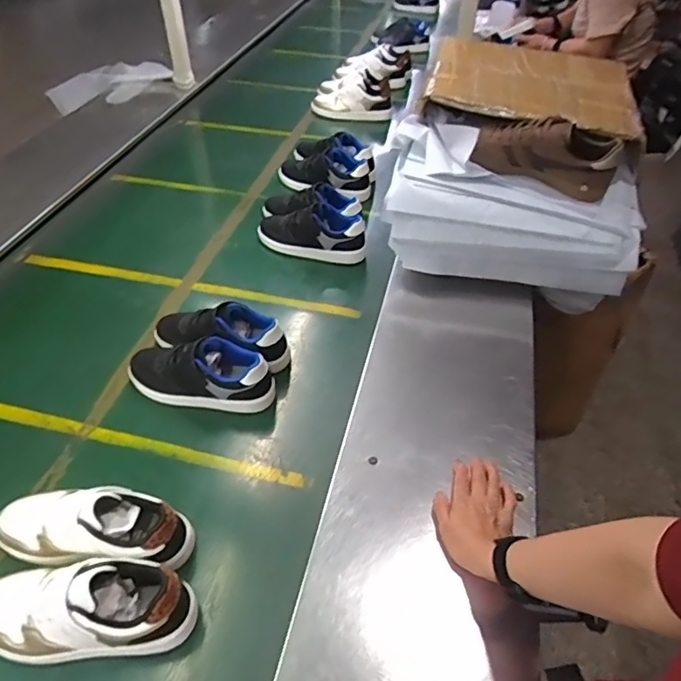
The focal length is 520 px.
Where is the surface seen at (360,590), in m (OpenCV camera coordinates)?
(0.023, 0.287, 0.601)

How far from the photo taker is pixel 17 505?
0.65 m

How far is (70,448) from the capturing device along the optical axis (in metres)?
0.77

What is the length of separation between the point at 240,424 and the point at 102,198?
2.845 feet

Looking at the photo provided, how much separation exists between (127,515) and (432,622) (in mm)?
377

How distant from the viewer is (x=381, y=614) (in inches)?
23.04

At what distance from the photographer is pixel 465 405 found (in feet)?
2.56

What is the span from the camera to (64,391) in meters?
0.92

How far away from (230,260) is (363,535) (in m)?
0.69

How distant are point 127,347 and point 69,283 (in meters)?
0.21

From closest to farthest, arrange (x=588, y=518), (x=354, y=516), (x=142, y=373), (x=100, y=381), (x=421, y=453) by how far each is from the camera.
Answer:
1. (x=354, y=516)
2. (x=421, y=453)
3. (x=142, y=373)
4. (x=100, y=381)
5. (x=588, y=518)

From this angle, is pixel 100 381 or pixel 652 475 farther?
pixel 652 475

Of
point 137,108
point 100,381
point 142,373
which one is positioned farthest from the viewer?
point 137,108

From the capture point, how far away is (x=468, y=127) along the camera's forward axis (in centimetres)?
92.9

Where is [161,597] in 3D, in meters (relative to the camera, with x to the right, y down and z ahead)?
(-0.188, 0.271, 0.553)

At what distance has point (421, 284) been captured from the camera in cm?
101.3

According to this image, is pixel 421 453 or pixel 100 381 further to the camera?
pixel 100 381

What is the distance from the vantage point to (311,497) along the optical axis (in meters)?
0.72

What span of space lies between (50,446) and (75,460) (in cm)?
5.8

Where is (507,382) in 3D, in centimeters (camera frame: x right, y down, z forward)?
(26.1, 6.6, 81.8)

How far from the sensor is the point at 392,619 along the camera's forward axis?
22.88 inches

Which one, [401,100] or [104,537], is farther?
[401,100]

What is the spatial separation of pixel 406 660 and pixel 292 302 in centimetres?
63.0
